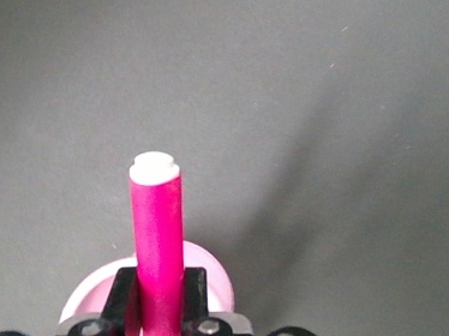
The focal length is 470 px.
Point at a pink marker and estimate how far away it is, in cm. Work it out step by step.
Location: (155, 173)
Opposite edges: (141, 287), (182, 285)
Span in the image = sqrt((182 - 141)**2 + (287 - 285)**2) = 41 px
Actual span ~ 1.3 cm
Distance = focal length * actual span / span in the image = 470 * 1.3 / 41 = 14.9 cm
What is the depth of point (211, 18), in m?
0.333
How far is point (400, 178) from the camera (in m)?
0.309
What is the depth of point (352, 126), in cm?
31.6
